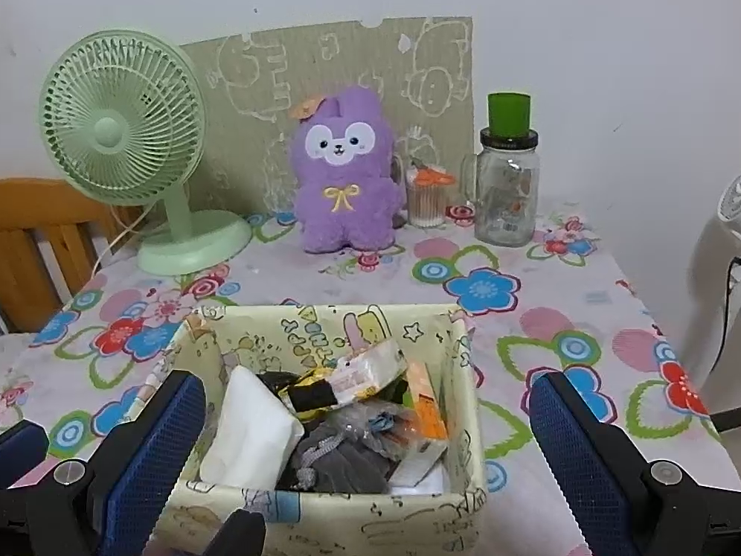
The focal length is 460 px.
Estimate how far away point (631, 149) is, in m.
0.625
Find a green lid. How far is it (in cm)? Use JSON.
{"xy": [509, 114], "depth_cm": 49.3}
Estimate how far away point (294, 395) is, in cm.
27.5
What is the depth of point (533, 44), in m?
0.571
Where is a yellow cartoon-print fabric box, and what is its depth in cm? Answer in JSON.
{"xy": [370, 533], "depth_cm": 18.4}
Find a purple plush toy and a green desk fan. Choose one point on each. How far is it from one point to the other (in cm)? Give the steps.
Purple plush toy: pixel (344, 181), depth ≈ 56.1 cm
Green desk fan: pixel (125, 137), depth ≈ 43.9 cm
Offset across the image ≈ 23.9 cm
Depth offset = 56.1 - 43.9 = 12.2 cm
Straight-line distance = √(offset across the image² + depth offset²) = √(23.9² + 12.2²) = 26.8 cm
